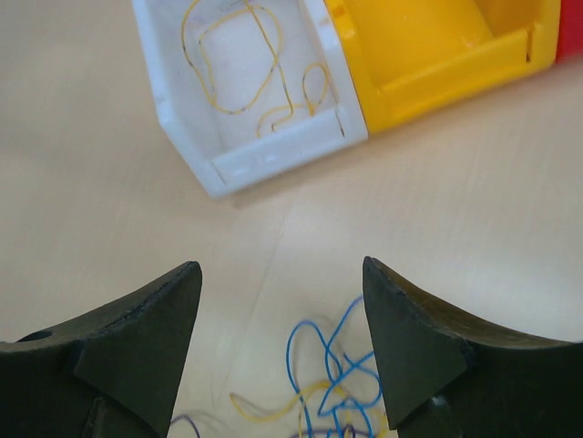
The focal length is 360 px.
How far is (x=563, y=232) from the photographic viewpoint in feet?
0.759

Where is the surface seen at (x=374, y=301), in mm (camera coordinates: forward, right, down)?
(128, 29, 29)

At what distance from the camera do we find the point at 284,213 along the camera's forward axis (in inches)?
10.96

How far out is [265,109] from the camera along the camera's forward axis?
0.957ft

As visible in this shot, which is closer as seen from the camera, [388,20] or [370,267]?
[370,267]

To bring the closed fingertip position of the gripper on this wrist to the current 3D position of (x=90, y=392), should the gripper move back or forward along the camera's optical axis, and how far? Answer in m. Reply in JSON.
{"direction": "back", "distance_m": 0.080}

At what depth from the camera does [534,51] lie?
0.698 feet

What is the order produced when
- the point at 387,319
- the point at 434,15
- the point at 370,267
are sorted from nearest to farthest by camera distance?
the point at 387,319 → the point at 370,267 → the point at 434,15

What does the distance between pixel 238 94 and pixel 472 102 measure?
0.596 feet

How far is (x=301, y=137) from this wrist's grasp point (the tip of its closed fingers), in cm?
11.8

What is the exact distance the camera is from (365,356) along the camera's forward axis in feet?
0.815

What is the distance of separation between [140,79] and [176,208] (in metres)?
0.131

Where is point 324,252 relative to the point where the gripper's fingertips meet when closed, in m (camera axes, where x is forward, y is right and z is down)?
(0.117, 0.028, 0.003)

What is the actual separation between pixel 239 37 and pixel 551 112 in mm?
248

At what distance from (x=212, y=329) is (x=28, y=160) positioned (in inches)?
9.97

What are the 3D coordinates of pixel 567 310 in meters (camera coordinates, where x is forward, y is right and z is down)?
(0.224, 0.173, 0.056)

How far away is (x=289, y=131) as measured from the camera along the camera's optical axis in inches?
9.37

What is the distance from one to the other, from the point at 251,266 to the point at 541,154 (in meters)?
0.219

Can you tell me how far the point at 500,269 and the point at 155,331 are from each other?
0.732 feet

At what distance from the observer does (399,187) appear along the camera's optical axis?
0.261m

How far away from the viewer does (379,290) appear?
0.399 feet

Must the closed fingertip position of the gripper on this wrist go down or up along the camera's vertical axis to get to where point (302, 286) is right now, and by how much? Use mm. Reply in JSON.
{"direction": "down", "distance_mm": 29}

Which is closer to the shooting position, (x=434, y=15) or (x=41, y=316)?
(x=434, y=15)

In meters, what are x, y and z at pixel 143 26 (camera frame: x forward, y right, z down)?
(0.242, -0.102, -0.132)

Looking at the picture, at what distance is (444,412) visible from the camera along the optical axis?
6.9 centimetres

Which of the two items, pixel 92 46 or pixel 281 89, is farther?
pixel 92 46

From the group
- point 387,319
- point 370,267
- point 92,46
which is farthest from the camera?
point 92,46
